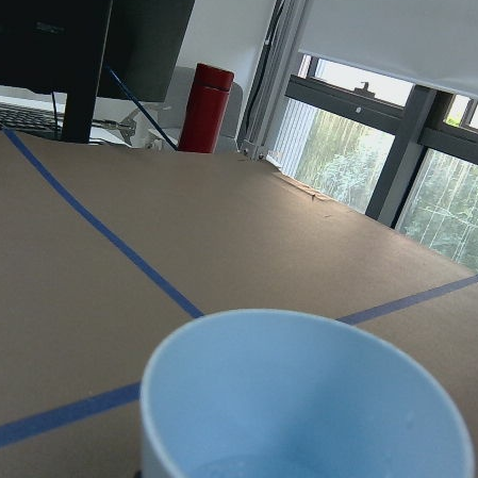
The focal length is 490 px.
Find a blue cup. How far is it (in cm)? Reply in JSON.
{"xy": [265, 393], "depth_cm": 18.8}
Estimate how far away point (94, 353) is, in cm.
25.4
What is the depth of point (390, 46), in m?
1.861
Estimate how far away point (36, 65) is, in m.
0.659
